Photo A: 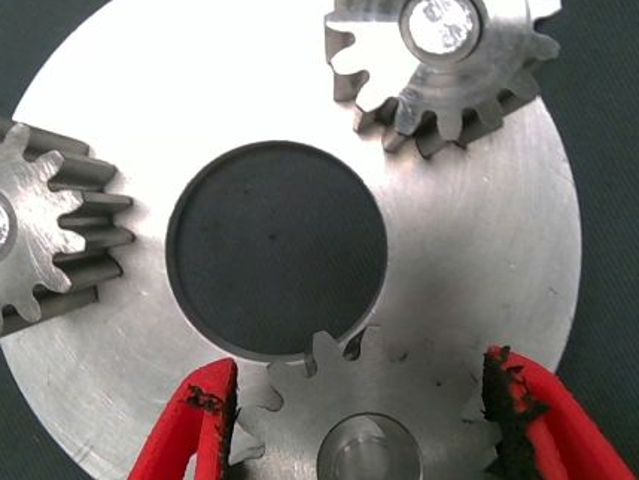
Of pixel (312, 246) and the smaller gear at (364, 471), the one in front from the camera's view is the smaller gear at (364, 471).
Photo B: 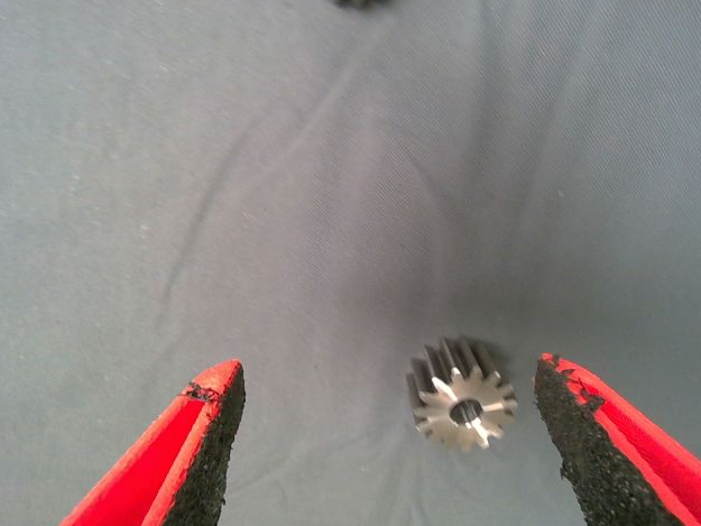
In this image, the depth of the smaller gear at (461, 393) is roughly 20.6 cm.
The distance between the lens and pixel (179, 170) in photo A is 12.9 cm.
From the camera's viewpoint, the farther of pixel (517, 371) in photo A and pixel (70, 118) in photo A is pixel (70, 118) in photo A.
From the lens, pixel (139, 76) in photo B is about 17.6 cm away.
